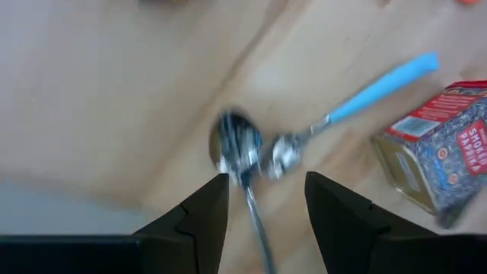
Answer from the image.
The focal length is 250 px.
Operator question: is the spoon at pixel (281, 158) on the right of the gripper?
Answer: Yep.
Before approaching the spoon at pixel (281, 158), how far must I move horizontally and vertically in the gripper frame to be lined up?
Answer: Right 1.7 cm; down 2.1 cm.
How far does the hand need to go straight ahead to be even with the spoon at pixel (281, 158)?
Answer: 7.2 cm.
